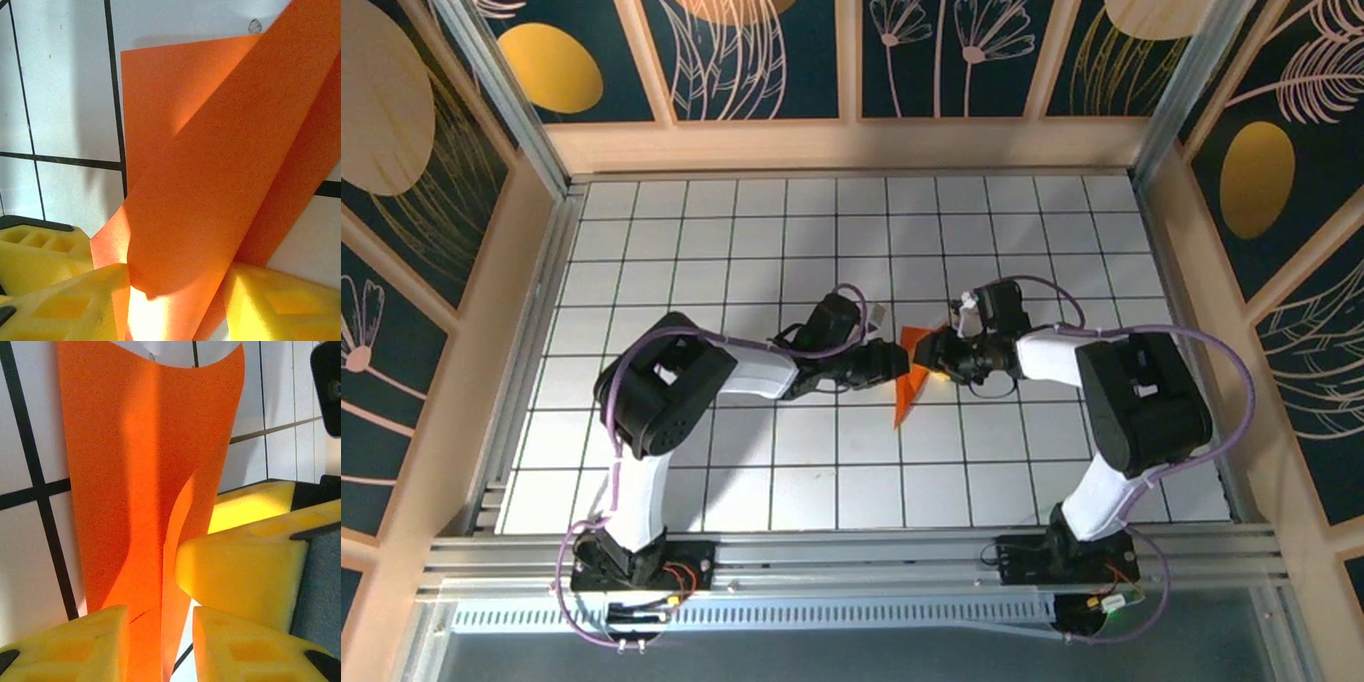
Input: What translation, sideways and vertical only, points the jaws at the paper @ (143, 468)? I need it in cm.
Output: Left: 0.7 cm, up: 3.8 cm
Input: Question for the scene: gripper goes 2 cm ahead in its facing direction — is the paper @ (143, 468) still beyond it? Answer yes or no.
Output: Yes
